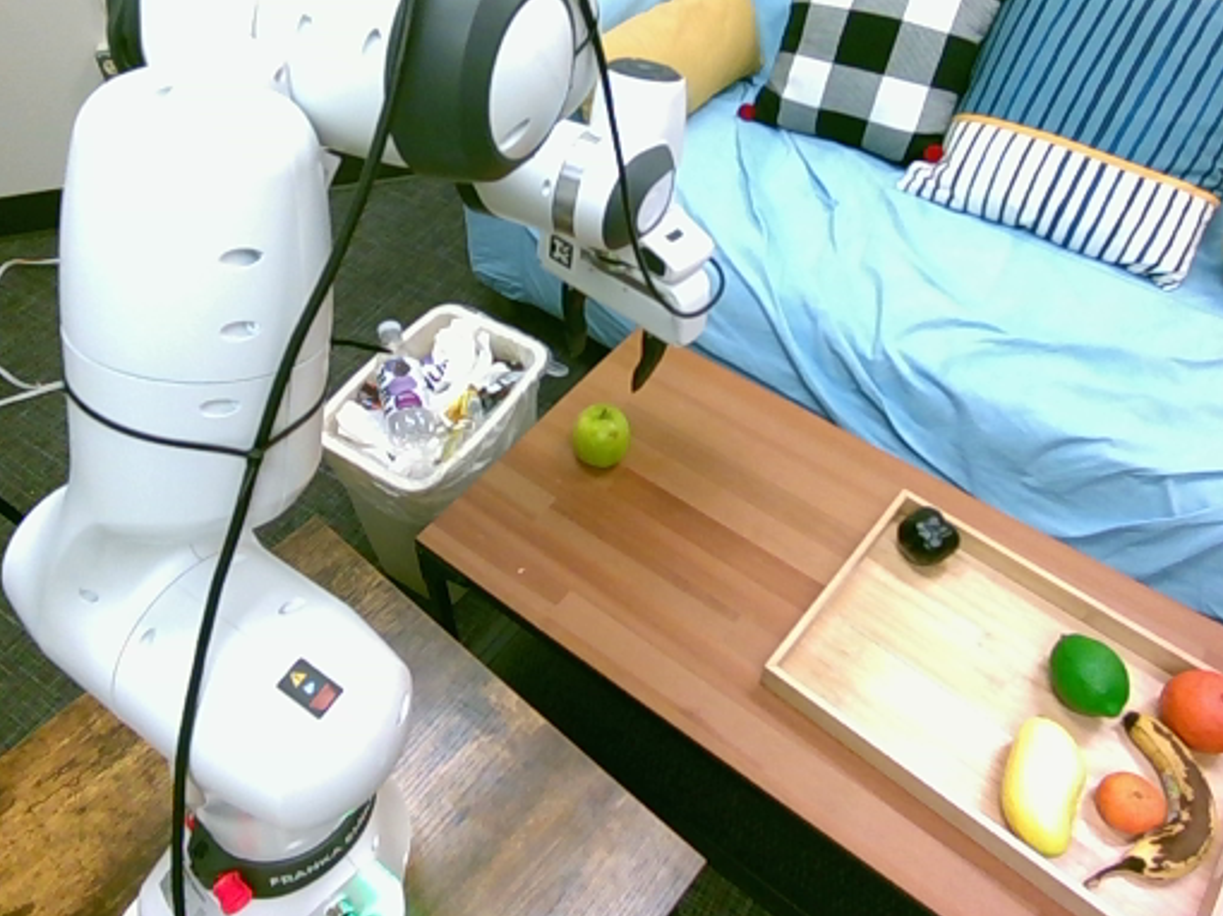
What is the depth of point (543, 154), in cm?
79.6
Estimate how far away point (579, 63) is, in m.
0.574
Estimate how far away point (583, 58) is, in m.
0.576
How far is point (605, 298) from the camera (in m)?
0.987
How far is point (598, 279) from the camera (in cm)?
98.2
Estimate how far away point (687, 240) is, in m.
0.911
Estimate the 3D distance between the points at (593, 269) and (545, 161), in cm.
20.4
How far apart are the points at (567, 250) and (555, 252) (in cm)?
2.0
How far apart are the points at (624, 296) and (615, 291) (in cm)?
1.3
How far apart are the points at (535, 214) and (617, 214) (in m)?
0.075
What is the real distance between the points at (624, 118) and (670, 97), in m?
0.050
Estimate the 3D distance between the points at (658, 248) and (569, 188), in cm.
14.2
